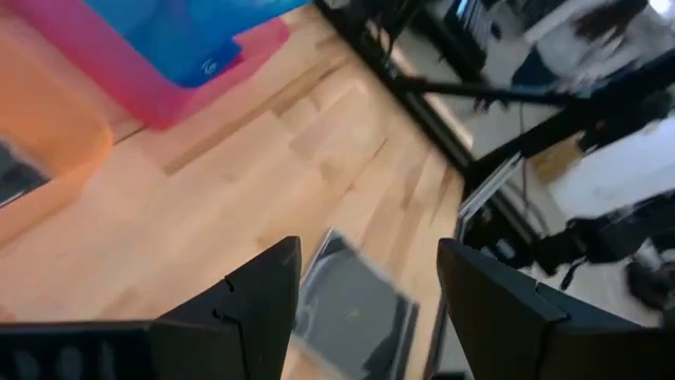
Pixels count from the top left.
The orange tray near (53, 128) sits 277 millimetres from the gripper's fingertips.
